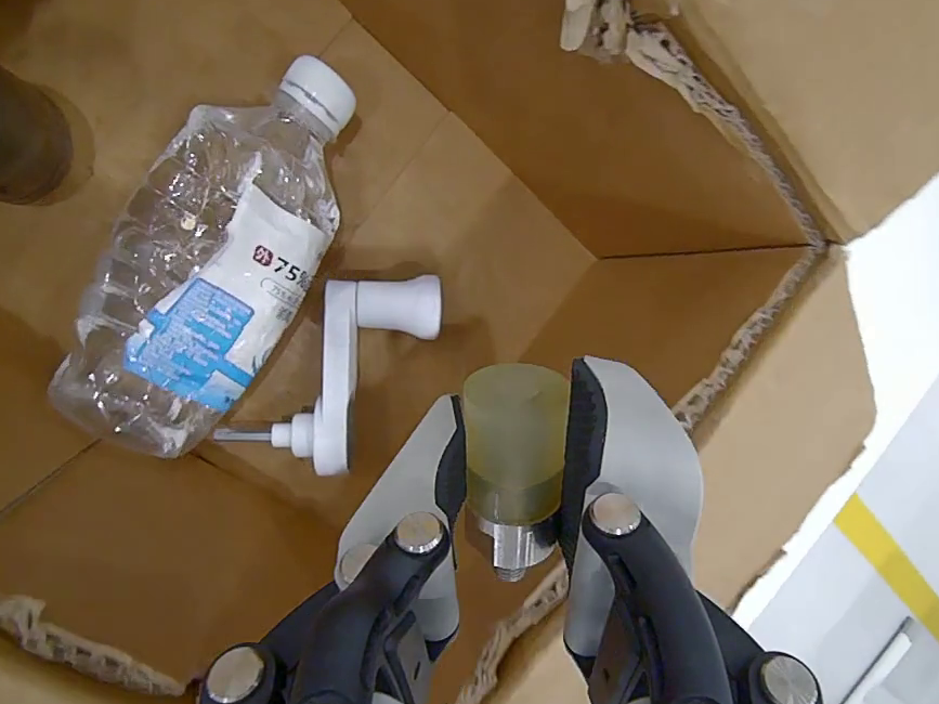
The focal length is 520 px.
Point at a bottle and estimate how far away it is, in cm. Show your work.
Pixel: (213, 255)
Opposite edges: (109, 437), (322, 63)
Size in the image = sqrt((322 - 109)**2 + (437 - 63)**2) = 430 px
Actual size ~ 18.2 cm
Distance = focal length * actual size / size in the image = 520 * 18.2 / 430 = 22.0 cm
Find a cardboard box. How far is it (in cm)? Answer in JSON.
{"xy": [816, 21], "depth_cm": 13.0}
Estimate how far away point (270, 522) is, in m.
0.264
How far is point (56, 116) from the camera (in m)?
0.205
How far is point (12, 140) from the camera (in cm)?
17.0
